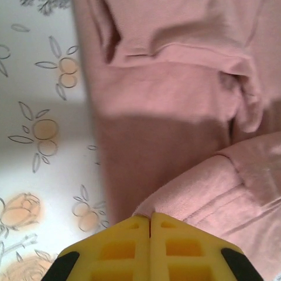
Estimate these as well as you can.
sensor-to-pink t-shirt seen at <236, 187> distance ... 0.139 m.
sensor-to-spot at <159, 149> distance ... 0.156 m.
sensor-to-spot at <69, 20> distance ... 0.124 m.
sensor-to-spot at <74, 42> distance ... 0.127 m.
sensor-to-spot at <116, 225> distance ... 0.080 m.
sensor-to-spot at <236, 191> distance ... 0.139 m.
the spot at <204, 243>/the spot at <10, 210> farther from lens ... The spot at <10, 210>.
